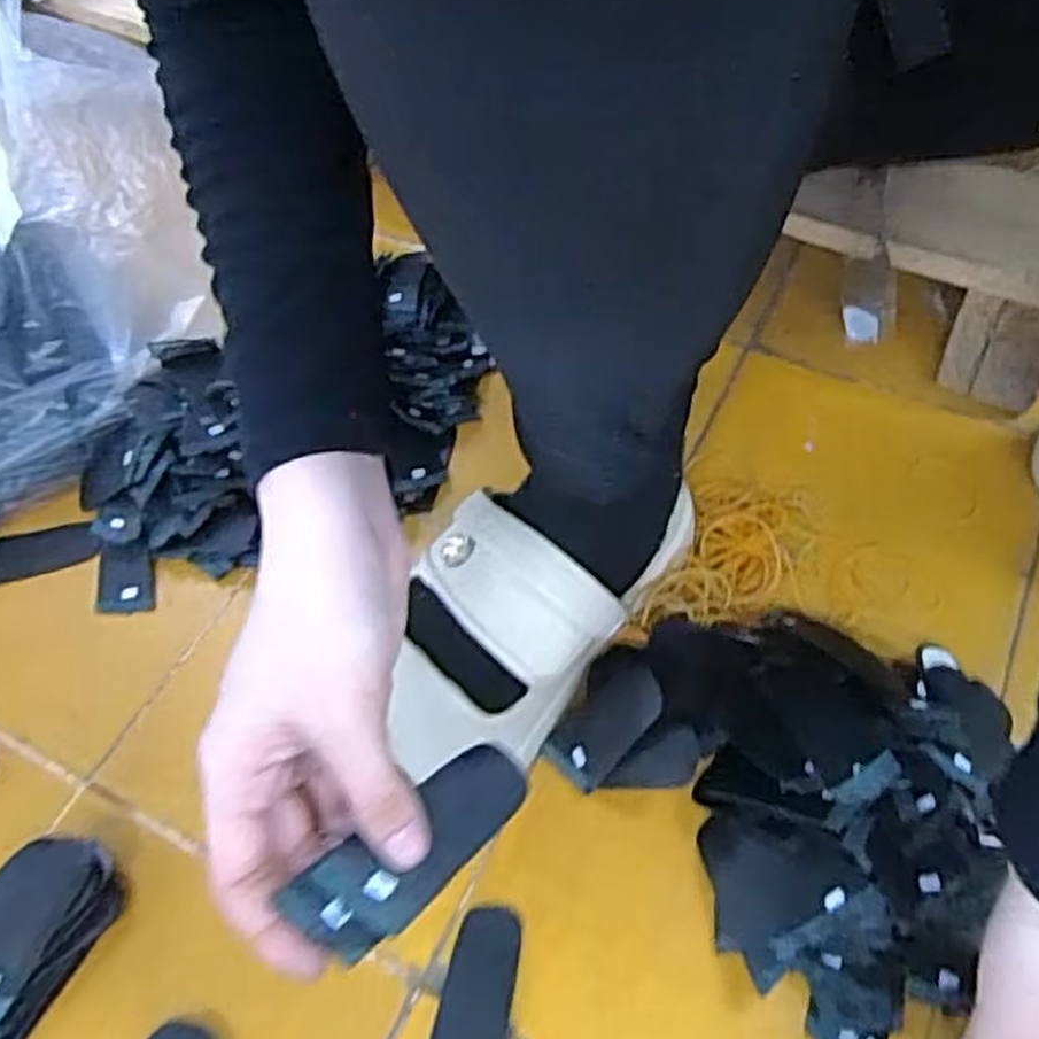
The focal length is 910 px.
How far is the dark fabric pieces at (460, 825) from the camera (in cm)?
31.0
